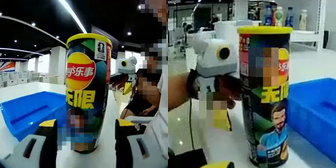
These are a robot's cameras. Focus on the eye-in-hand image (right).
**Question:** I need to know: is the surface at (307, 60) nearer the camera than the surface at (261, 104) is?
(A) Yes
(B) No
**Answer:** B

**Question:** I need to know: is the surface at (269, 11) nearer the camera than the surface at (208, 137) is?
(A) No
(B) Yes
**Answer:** A

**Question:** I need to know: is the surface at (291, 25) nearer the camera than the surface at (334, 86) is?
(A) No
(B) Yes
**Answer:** A

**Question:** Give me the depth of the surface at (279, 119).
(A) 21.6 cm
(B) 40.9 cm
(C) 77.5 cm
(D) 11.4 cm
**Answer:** A

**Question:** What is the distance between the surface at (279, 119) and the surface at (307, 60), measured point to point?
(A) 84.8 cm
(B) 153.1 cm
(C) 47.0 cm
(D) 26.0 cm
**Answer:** A

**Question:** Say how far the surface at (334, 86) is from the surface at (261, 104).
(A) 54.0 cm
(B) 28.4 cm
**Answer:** B

